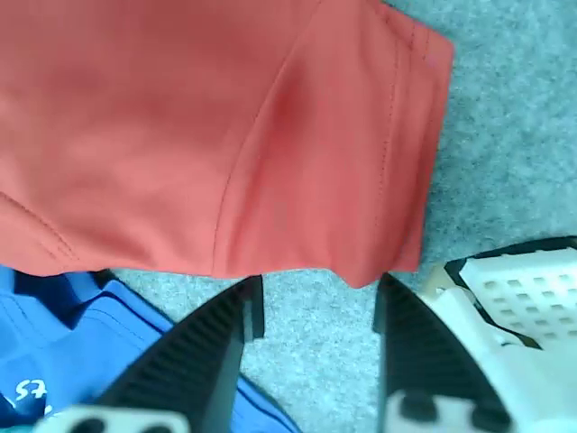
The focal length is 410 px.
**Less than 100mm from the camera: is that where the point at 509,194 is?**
No.

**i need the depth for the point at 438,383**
83mm.

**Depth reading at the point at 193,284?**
211mm.

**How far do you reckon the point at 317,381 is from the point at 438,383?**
156mm.

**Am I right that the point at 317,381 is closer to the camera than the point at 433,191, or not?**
No.

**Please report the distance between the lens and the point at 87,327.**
214mm.

